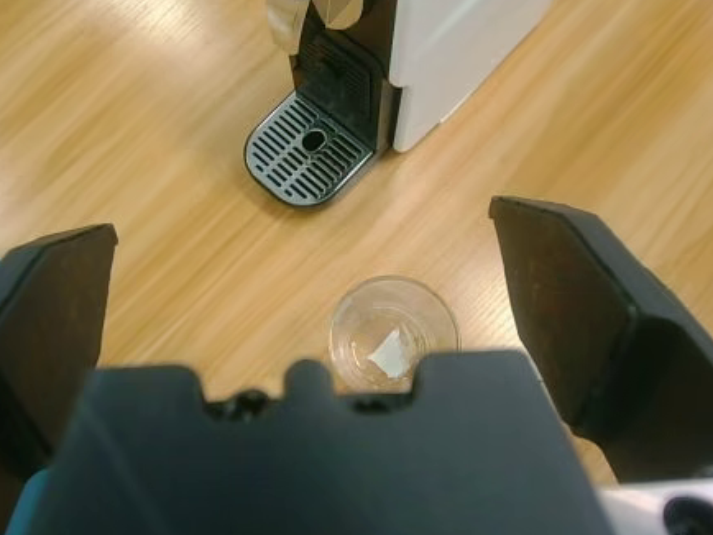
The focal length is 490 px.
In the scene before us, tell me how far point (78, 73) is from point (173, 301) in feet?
0.768

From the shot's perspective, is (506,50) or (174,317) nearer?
(174,317)

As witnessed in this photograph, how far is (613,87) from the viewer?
16.09 inches

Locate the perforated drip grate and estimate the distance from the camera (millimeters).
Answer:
(306, 148), 365 millimeters

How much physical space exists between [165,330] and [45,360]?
0.288 m

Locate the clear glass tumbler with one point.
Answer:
[395,329]

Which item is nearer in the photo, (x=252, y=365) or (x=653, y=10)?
(x=252, y=365)

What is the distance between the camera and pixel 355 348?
35.5 cm

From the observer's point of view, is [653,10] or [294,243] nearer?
[294,243]

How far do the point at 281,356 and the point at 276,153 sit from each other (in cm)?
15.3

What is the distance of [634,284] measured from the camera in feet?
0.273

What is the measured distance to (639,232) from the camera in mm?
378

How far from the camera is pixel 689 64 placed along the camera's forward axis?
0.415 meters

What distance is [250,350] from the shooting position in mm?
352

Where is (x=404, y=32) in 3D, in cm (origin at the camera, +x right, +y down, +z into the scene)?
(2.3, -11.6, 24.1)

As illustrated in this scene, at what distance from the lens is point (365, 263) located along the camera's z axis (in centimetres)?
37.0

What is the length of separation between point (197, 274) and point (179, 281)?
0.015 meters

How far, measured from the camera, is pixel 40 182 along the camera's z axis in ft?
1.259

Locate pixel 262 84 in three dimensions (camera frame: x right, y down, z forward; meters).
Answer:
(-0.081, -0.157, 0.409)
